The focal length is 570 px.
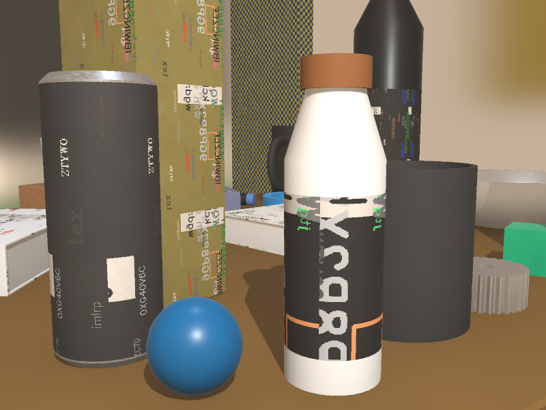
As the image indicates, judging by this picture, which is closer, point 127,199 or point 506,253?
point 127,199

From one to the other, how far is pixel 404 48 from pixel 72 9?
0.46 meters

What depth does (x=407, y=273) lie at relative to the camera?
0.29 m

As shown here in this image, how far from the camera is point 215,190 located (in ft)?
1.20

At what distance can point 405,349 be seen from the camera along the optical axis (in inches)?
11.20

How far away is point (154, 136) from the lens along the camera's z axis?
26.6cm

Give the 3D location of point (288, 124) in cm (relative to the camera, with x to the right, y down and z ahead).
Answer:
(5.9, -31.0, 218.9)

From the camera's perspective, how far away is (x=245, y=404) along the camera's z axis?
0.23 metres

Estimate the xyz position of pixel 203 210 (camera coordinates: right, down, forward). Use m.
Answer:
(-0.043, 0.003, 0.358)

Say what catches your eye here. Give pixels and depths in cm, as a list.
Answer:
- ball [194,346]: 21.9 cm
- can [102,213]: 25.0 cm
- bottle [334,231]: 22.6 cm

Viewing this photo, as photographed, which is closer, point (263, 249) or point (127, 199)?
point (127, 199)

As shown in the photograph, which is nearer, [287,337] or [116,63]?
[287,337]

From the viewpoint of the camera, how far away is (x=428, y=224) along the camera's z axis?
0.935 ft

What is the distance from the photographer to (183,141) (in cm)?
34.0

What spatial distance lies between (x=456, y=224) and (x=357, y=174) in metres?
0.09

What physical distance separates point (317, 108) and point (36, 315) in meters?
0.22

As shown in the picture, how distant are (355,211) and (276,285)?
182mm

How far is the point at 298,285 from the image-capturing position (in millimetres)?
237
